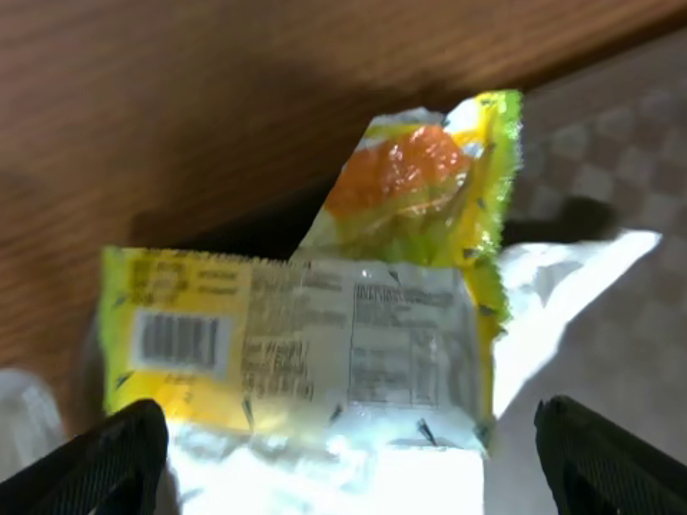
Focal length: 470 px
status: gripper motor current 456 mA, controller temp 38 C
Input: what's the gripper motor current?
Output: 456 mA
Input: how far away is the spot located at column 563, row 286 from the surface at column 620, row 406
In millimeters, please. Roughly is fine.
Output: 53
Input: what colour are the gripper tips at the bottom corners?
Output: The gripper tips are black.
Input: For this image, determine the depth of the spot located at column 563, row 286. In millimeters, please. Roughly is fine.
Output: 143
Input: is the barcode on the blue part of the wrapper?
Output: No blue part, it's on the yellow wrapper.
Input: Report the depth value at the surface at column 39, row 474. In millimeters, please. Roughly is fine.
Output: 64
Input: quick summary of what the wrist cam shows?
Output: A crumpled yellow and silver wrapper with a barcode and printed text sits between two black gripper tips, with a brown wood-look surface and a grey patterned area behind it.
